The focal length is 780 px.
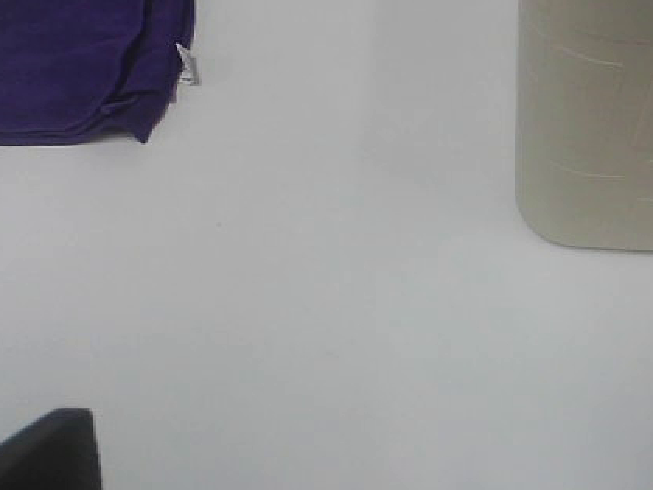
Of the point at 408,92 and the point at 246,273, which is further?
the point at 408,92

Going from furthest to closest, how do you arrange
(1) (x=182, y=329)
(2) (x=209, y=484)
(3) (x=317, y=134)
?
(3) (x=317, y=134), (1) (x=182, y=329), (2) (x=209, y=484)

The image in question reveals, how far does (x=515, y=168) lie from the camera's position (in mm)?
425

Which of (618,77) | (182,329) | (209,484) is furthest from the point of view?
(182,329)

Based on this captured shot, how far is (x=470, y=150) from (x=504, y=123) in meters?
0.03

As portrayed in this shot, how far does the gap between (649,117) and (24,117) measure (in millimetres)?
342

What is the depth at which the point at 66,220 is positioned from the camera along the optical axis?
0.43 meters

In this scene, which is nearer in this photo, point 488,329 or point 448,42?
point 488,329

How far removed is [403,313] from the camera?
38.2 cm

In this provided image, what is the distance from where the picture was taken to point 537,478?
331mm

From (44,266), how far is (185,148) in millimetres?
100

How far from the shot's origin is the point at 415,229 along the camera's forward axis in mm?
409

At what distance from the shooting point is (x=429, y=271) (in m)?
0.39

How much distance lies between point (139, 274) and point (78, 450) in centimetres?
30.0

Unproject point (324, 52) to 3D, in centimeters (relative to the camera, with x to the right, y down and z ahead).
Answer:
(-0.1, -12.0, 48.9)

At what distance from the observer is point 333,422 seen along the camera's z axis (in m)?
0.35

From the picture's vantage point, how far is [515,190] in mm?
417

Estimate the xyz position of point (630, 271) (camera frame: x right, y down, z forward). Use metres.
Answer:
(0.153, 0.013, 0.383)

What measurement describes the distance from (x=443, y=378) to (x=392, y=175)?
0.410 feet

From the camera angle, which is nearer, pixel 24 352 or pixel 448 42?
pixel 24 352

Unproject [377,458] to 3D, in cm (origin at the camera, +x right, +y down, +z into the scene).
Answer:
(2.2, 9.4, 34.3)

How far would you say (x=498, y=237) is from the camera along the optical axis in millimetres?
401

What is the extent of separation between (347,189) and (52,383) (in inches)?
6.95
